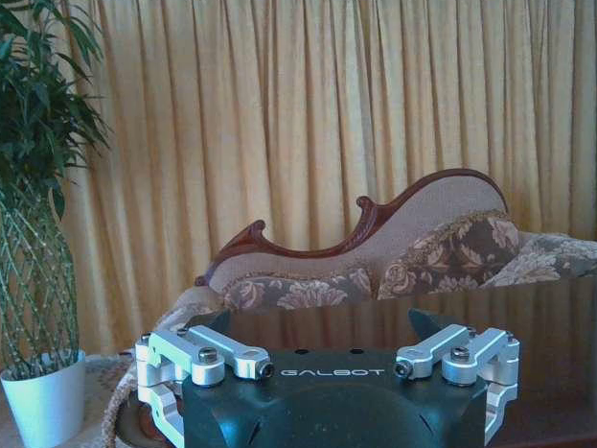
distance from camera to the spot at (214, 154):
240.4 cm
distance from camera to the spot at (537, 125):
263.2 cm
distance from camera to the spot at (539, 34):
257.9 cm
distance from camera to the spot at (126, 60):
227.6 cm
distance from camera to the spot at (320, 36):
240.2 cm
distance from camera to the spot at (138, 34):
227.2 cm
